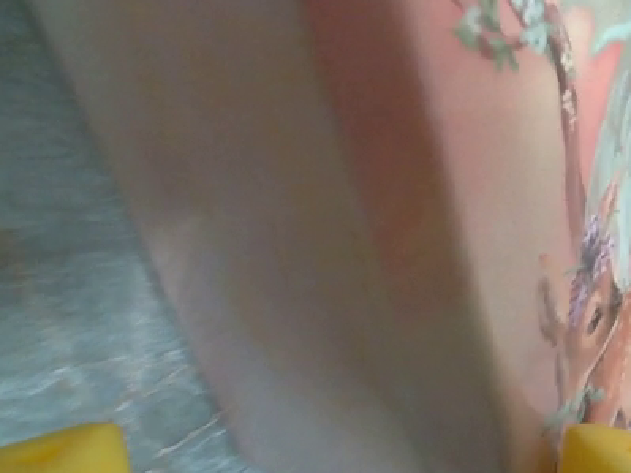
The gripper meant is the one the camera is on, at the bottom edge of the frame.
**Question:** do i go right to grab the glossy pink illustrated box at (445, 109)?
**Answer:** yes

